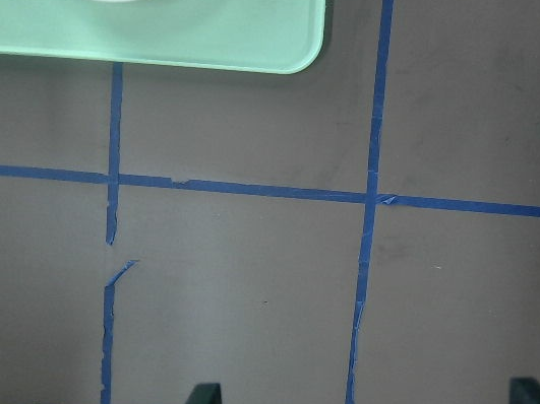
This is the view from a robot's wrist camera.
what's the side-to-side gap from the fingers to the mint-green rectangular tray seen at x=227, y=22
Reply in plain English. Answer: The horizontal offset in the image from the tool tip to the mint-green rectangular tray seen at x=227, y=22 is 10.5 centimeters to the left.
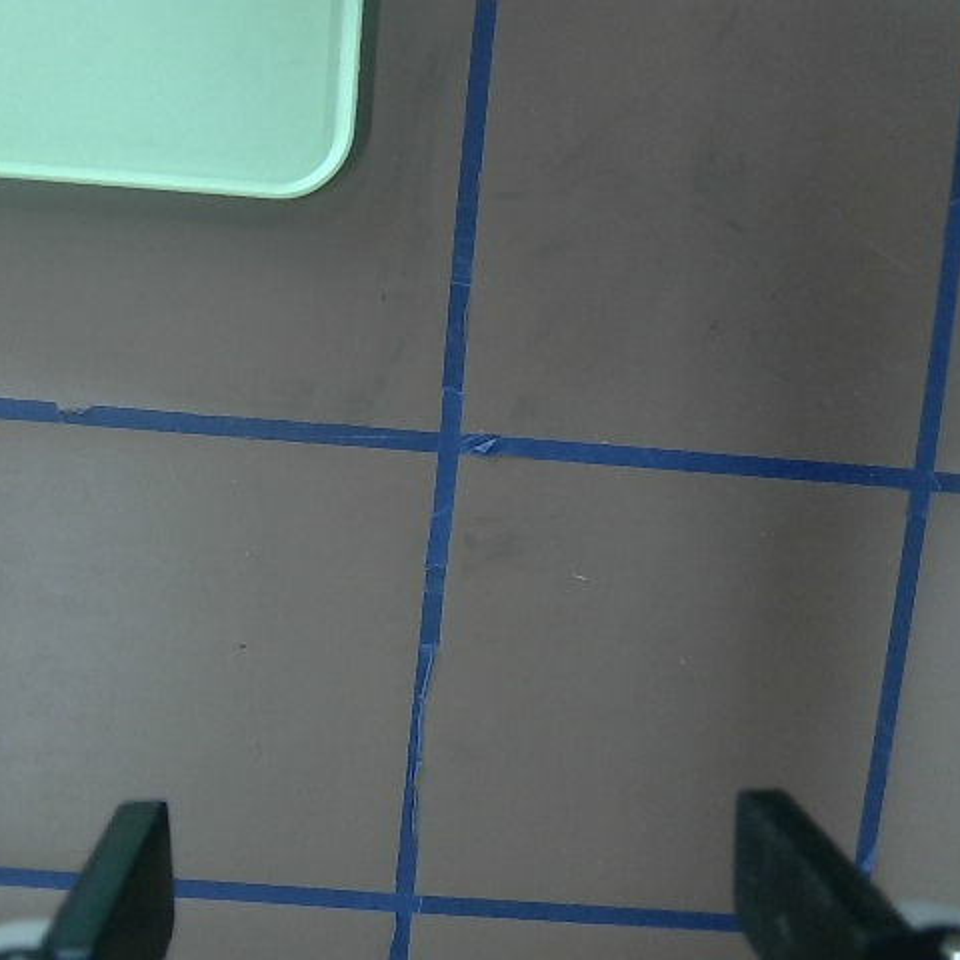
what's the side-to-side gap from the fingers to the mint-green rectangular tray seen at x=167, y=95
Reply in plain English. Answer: The horizontal offset in the image from the tool tip to the mint-green rectangular tray seen at x=167, y=95 is 11.1 centimeters to the left.
